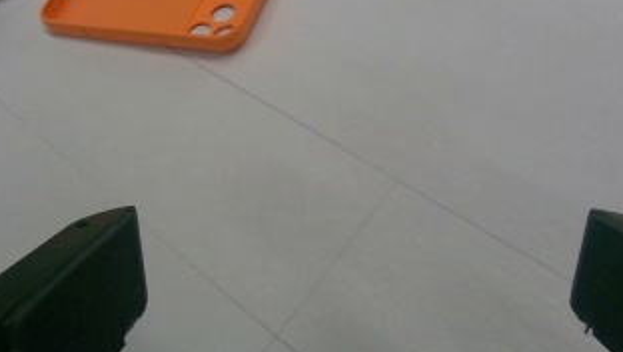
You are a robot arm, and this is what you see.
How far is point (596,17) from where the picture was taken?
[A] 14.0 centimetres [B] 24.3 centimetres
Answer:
B
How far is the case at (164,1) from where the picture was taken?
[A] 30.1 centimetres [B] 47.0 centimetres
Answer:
A
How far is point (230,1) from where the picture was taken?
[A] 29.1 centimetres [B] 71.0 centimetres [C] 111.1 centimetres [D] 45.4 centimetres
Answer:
A
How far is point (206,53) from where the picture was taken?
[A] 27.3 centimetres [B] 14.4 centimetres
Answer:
A
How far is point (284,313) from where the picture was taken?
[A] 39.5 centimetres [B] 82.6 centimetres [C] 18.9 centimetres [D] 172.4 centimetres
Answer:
C
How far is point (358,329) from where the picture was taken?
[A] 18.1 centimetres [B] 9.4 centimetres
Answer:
A
